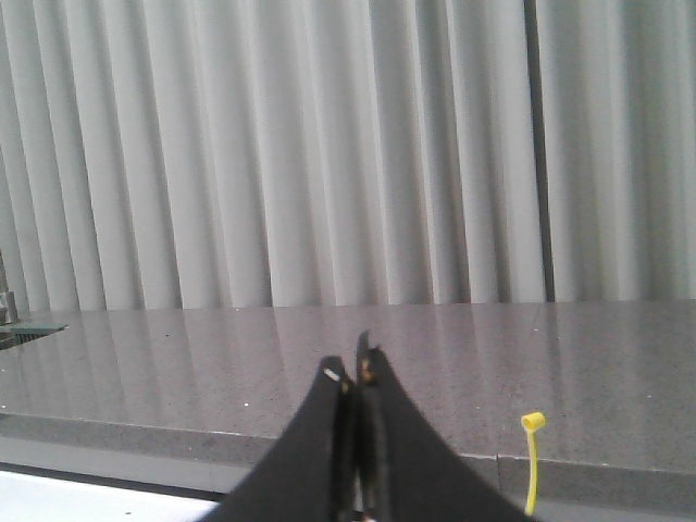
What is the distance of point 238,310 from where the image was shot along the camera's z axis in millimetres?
1385

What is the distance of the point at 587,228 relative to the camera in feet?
3.51

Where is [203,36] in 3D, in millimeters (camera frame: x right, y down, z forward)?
(-331, -498, 1268)

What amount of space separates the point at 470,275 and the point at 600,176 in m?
0.32

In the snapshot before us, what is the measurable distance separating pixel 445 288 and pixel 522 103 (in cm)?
41.7

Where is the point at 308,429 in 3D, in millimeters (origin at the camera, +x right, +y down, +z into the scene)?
(-6, 28, 82)

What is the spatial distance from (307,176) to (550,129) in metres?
0.55

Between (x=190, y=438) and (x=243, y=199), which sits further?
(x=243, y=199)

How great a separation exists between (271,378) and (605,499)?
0.49 metres

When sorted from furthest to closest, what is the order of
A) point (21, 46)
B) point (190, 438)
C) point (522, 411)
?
point (21, 46) > point (190, 438) > point (522, 411)

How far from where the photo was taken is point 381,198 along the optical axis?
120.0 centimetres

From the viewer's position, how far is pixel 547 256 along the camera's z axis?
1113 millimetres

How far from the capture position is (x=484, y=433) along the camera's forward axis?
22.99 inches

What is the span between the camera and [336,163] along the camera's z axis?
122.7cm

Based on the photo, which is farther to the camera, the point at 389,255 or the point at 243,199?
the point at 243,199

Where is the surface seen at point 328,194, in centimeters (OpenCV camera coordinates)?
(-3.7, -12.7, 124.5)

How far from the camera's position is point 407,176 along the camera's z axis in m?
1.19

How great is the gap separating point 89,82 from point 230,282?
2.124 ft

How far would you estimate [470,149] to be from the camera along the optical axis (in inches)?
43.91

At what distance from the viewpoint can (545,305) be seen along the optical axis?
42.41 inches

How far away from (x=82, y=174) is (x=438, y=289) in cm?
105.0

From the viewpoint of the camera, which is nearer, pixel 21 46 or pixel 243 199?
pixel 243 199

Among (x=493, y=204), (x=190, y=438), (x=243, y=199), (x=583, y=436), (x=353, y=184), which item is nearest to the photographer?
(x=583, y=436)
